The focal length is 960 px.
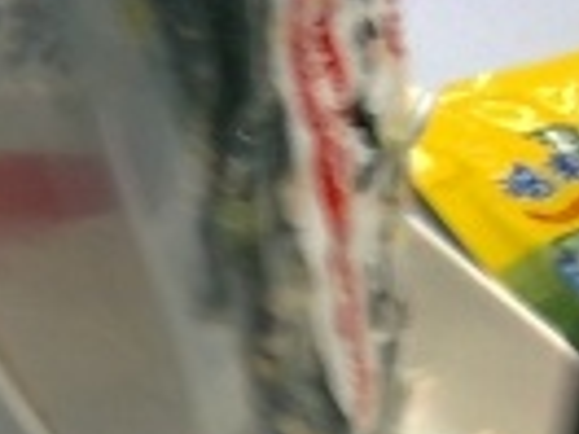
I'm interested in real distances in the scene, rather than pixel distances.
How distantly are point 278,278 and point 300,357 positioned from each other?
0.034 ft

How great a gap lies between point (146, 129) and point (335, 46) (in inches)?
1.04

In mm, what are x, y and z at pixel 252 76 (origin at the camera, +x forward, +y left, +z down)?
(87, 4, -12)

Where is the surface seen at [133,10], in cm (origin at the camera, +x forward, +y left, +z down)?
(8.5, 1.4, -1.8)

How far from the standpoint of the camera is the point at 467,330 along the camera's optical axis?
0.856 feet

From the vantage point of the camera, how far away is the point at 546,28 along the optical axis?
513 mm

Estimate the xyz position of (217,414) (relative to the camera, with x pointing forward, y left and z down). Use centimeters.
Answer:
(9.9, 0.8, 2.1)

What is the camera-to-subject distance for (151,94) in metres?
0.09

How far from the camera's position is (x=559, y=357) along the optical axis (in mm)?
242

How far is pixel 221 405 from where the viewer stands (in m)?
0.10

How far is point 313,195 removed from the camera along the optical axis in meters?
0.10

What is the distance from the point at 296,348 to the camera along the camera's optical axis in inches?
3.93

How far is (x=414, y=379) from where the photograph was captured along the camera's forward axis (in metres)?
0.27

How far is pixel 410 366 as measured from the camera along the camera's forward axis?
274 mm
